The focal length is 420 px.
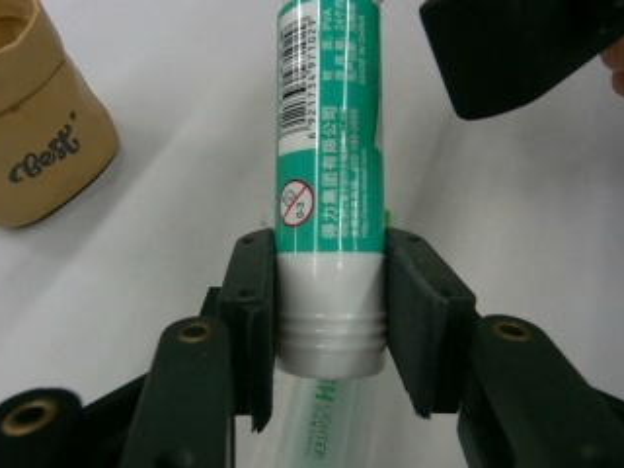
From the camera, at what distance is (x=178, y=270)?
0.603 ft

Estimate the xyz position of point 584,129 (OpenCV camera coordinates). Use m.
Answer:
(0.134, -0.051, 0.213)

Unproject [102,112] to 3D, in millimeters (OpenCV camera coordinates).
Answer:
(-104, -61, 204)

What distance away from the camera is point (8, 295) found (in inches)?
7.14

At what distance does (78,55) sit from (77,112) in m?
0.12

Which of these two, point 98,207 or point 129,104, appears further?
point 129,104

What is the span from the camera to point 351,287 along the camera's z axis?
76 millimetres

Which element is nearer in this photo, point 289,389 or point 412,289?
point 412,289

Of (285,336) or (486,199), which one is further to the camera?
(486,199)

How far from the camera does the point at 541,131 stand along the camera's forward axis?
21.4 centimetres

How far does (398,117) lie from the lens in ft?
0.74

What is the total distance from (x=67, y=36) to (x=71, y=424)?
1.043 ft

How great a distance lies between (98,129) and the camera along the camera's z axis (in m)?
0.20

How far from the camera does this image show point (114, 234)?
0.640ft

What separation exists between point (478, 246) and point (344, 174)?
0.407 ft

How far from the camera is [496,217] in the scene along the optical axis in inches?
7.45

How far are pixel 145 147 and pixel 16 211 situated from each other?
0.228 feet
